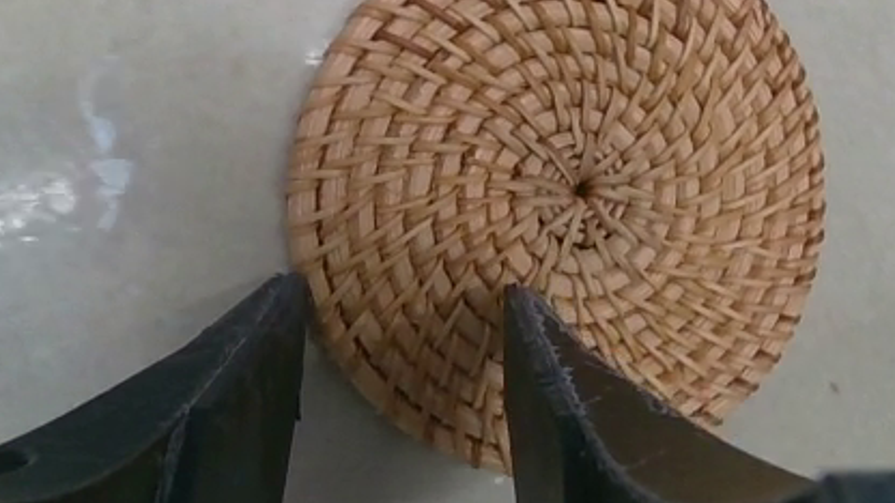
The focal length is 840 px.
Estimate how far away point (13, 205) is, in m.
0.14
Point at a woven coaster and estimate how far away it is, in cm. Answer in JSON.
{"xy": [560, 106], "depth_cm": 15.5}
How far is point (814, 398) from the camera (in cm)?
17.7
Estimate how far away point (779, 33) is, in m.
0.17
